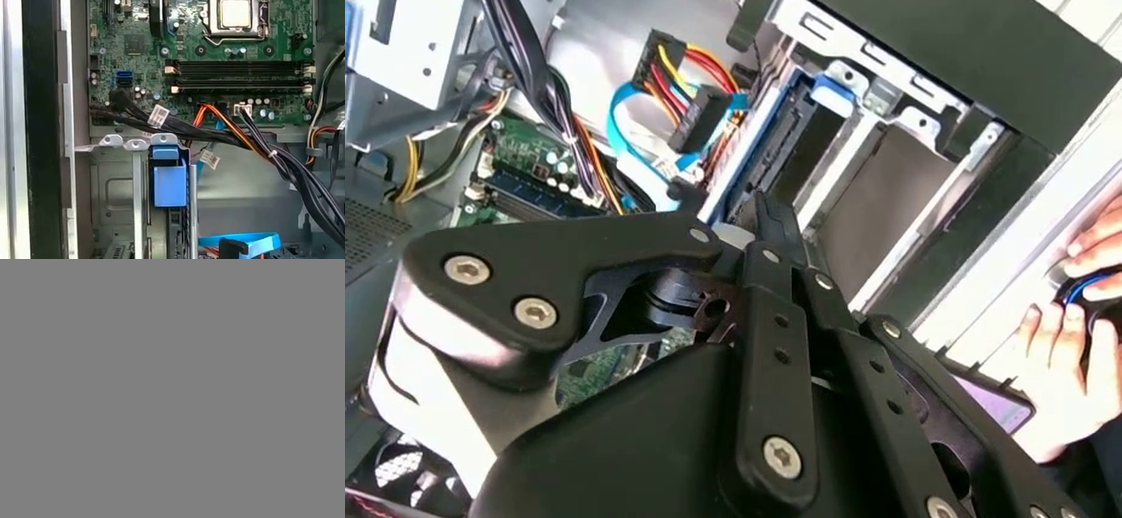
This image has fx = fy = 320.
point (x=0, y=137) z distance from camera: 35.8 centimeters
point (x=272, y=157) camera depth: 29.3 centimeters
straight-line distance point (x=227, y=39) to point (x=288, y=205): 20.3 centimeters
point (x=137, y=171) vs point (x=89, y=48) farther: point (x=89, y=48)
3D distance between point (x=166, y=154) and point (x=272, y=157): 13.3 centimeters
point (x=166, y=154)-point (x=288, y=205) closer to camera: point (x=166, y=154)
